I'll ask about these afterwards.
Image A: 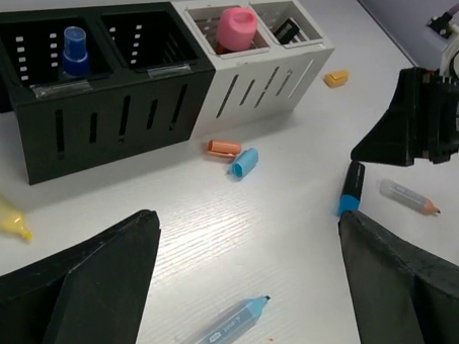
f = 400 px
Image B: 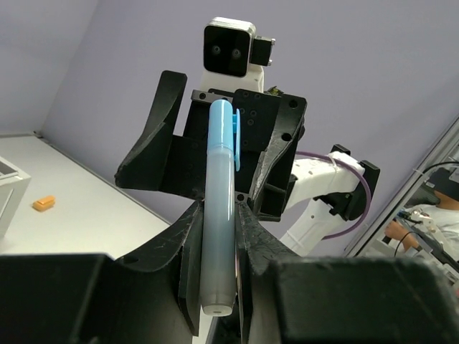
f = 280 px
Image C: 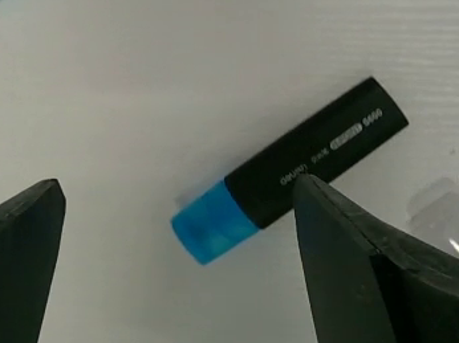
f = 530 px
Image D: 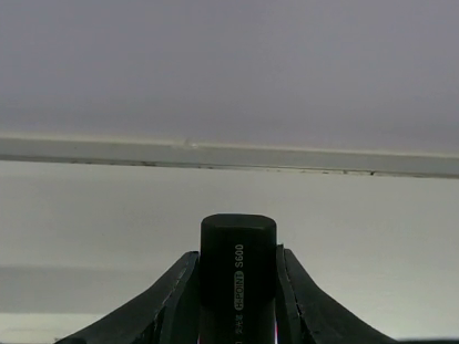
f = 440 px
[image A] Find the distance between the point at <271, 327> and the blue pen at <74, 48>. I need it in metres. about 0.329m
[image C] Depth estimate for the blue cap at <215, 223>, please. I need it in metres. about 0.222m
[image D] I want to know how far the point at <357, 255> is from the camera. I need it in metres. about 0.375m
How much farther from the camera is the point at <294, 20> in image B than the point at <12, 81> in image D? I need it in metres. 0.308m
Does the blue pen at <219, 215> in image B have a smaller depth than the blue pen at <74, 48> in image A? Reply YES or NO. YES
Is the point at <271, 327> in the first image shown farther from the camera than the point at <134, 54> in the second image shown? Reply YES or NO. NO
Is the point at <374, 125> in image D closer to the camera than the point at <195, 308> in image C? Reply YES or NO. NO
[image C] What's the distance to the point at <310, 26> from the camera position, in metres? about 0.207m
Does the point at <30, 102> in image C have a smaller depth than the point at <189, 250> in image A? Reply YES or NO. YES
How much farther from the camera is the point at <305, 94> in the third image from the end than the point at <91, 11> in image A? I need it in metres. 0.356m
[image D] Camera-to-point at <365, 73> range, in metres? about 0.379m
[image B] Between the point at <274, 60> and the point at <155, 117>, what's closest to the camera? the point at <155, 117>
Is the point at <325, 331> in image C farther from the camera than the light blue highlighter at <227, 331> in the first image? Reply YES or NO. NO
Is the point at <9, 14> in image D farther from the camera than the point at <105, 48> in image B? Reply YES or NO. NO
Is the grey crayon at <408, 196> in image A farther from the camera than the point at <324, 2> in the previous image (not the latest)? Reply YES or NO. YES
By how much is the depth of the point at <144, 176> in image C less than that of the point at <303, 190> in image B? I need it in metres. 0.170m
